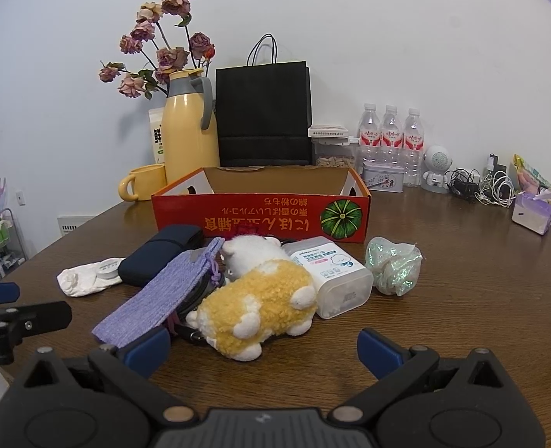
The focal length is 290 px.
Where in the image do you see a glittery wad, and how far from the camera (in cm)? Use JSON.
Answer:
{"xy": [394, 269], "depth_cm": 26.3}

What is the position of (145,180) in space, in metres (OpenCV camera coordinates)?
(-0.316, -0.115, 0.653)

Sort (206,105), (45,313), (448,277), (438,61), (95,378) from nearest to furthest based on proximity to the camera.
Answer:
(95,378) → (45,313) → (448,277) → (206,105) → (438,61)

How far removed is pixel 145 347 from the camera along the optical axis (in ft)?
0.316

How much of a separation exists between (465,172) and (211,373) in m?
0.801

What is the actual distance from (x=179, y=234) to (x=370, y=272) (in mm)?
253

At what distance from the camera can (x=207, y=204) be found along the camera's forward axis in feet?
1.356

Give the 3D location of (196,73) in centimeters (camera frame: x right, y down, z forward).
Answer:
(-17.9, -36.2, 59.7)

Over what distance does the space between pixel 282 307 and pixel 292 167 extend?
433mm

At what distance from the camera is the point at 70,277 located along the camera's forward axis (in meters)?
0.303

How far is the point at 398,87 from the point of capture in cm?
70.4

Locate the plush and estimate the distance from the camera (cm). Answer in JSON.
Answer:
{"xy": [260, 307], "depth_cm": 20.1}

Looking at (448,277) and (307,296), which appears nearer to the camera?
(307,296)

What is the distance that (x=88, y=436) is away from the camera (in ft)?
0.115

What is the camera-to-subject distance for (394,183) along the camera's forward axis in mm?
681

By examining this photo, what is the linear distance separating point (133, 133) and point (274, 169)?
63.4 centimetres

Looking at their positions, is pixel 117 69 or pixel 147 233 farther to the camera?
pixel 117 69

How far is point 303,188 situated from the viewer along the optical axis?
0.614 m

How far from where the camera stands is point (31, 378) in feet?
0.164

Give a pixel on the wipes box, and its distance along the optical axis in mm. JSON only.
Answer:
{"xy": [332, 276], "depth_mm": 247}
